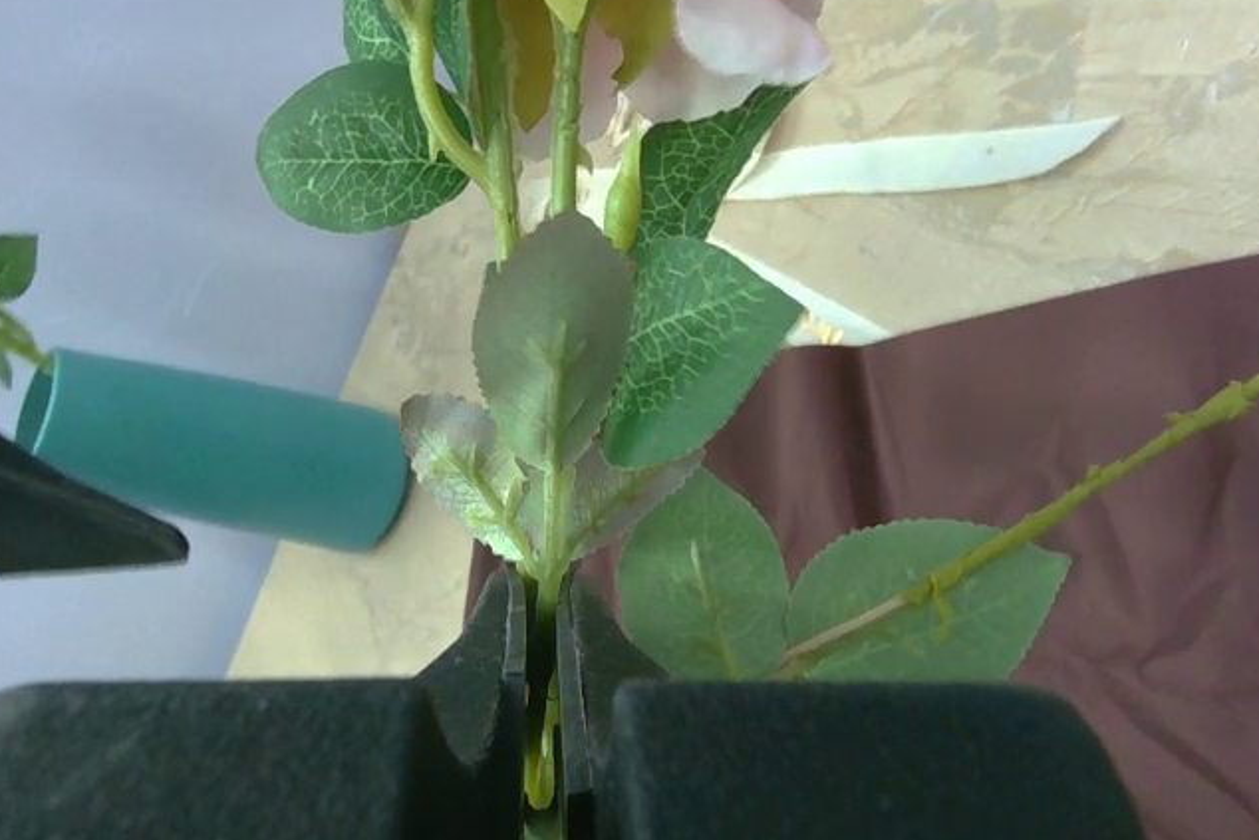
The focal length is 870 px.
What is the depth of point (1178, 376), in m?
0.269
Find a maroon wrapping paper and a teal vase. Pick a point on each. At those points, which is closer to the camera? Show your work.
Maroon wrapping paper: at (1212, 640), depth ≈ 24.6 cm
Teal vase: at (241, 455), depth ≈ 49.3 cm
Depths: 24.6 < 49.3
Closer: maroon wrapping paper
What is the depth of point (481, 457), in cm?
12.0
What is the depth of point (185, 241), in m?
0.602
